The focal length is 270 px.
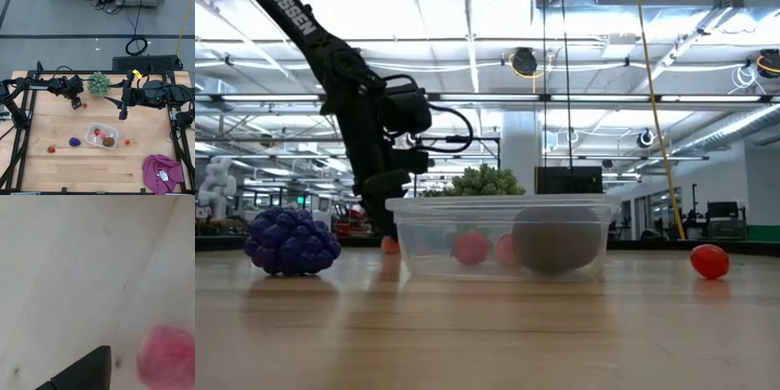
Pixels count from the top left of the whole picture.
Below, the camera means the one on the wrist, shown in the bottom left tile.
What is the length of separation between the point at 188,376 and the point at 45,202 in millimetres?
107

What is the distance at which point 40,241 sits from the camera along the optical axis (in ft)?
0.469

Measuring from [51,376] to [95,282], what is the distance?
1.99 inches

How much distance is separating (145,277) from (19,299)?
0.208 feet

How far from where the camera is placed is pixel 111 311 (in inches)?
5.18

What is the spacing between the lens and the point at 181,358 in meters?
0.113

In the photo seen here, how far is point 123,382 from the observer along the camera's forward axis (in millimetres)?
128

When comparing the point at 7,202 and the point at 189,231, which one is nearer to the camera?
the point at 189,231

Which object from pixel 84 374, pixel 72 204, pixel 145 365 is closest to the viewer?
pixel 84 374

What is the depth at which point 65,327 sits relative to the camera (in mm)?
137

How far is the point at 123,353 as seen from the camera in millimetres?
129

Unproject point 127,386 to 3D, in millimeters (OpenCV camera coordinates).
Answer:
(14, 45, 127)

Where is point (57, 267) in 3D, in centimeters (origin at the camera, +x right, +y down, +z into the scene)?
(-1.9, -1.2, 14.0)

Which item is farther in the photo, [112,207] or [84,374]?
[112,207]

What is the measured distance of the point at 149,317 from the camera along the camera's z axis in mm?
127

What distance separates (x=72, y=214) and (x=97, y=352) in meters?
0.073

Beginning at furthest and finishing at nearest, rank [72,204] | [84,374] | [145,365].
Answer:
[72,204], [145,365], [84,374]

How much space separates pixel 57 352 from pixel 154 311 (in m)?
0.052

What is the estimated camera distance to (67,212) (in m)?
0.141

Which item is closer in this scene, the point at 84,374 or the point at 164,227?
the point at 84,374

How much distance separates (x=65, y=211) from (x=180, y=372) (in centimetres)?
9.4

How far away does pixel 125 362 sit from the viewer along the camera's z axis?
0.128 m

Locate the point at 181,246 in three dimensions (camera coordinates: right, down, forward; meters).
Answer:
(0.039, -0.022, 0.126)
